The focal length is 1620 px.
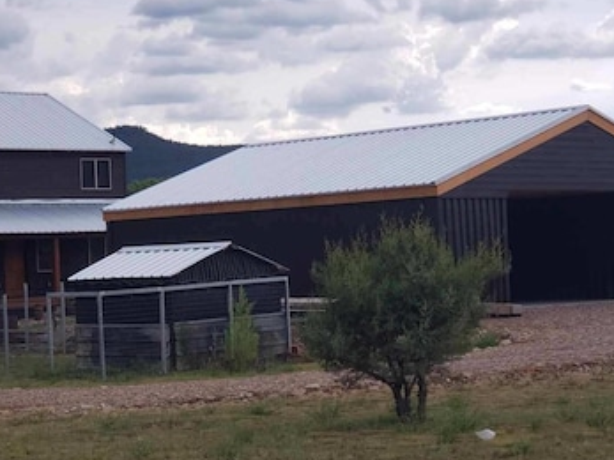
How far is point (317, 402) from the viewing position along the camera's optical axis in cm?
2186

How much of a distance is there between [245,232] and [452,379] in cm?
2047

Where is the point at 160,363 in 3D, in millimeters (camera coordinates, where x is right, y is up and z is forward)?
(-2521, -2297, 27672)

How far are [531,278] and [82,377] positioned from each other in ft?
74.3

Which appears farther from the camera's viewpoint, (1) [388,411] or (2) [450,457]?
(1) [388,411]

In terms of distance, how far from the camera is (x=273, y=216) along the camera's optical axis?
1655 inches

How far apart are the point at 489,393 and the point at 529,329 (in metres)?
11.6

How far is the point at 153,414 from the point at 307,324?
261 cm

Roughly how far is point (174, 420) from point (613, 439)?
5740 millimetres

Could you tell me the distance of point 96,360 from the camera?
93.8 ft

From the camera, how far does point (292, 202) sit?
4131cm

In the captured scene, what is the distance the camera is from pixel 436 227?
37.4 metres

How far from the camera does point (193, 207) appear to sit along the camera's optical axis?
4449 centimetres

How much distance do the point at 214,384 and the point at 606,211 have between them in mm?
22893

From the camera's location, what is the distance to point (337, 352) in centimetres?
1918

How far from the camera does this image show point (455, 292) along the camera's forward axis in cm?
1914

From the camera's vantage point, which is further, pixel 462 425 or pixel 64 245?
pixel 64 245

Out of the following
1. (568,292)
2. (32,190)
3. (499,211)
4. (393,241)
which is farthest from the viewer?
(32,190)

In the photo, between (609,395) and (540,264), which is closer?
(609,395)

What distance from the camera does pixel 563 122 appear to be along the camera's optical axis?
40824mm

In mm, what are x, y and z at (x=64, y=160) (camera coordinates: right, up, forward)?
(-8576, 2477, 56836)

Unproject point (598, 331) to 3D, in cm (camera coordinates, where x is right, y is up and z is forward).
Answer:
(573, -200, 3216)

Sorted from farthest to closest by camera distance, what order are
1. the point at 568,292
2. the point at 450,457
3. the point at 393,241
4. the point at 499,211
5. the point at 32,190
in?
the point at 32,190, the point at 568,292, the point at 499,211, the point at 393,241, the point at 450,457
